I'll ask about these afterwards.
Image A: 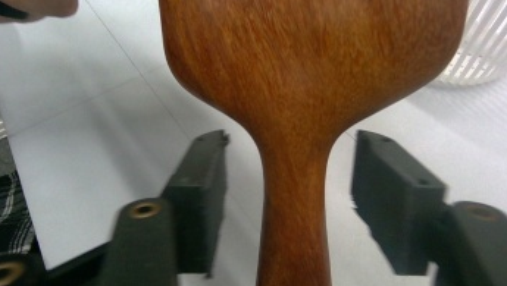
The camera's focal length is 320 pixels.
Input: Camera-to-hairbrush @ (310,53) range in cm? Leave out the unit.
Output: 7.1
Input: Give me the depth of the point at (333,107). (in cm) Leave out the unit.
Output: 7.5
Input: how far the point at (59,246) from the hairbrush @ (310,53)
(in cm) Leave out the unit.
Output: 19.1
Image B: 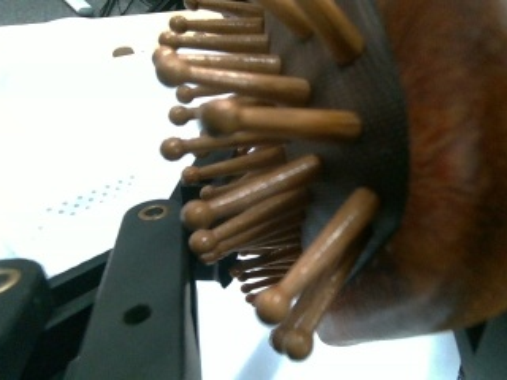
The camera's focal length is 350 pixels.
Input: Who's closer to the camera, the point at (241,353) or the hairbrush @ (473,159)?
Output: hairbrush @ (473,159)
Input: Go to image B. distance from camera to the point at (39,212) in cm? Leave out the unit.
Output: 27.2
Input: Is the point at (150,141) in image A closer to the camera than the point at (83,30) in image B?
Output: Yes.
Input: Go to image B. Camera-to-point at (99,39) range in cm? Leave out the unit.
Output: 43.0
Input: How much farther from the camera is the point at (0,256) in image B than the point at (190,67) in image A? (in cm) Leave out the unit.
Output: 17.5
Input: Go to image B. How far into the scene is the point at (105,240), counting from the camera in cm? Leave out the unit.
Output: 27.3
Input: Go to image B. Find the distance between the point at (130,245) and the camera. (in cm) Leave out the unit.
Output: 7.8
